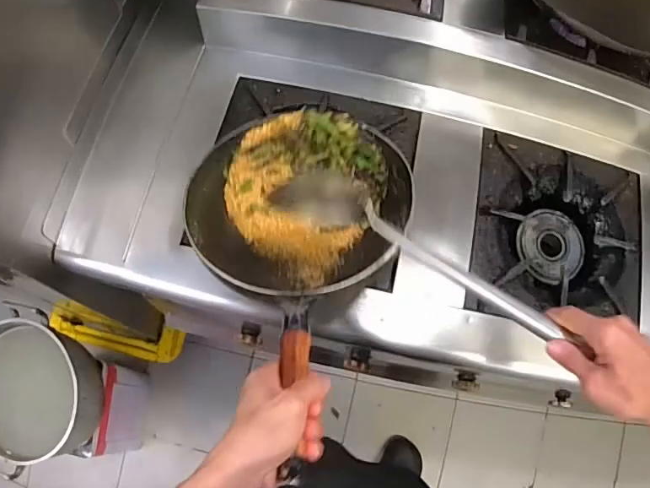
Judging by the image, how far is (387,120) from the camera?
0.794 meters

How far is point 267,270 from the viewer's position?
2.140ft

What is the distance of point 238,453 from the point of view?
35.7 centimetres

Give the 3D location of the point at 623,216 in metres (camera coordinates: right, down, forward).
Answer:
(0.492, -0.045, 0.751)

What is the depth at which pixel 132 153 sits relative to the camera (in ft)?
2.534

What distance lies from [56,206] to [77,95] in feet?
0.557

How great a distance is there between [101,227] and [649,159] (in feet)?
3.130

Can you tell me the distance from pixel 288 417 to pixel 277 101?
1.831 ft

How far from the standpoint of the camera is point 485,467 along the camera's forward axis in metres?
1.347

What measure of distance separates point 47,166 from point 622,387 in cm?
75.9

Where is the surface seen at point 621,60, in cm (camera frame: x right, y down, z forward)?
(49.6, -30.2, 71.9)

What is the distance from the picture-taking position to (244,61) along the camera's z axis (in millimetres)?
861

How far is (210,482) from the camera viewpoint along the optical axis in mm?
346

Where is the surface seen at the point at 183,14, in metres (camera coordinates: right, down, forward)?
(-0.256, -0.424, 0.864)

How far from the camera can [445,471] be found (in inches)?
53.32

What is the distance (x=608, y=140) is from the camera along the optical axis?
0.822m
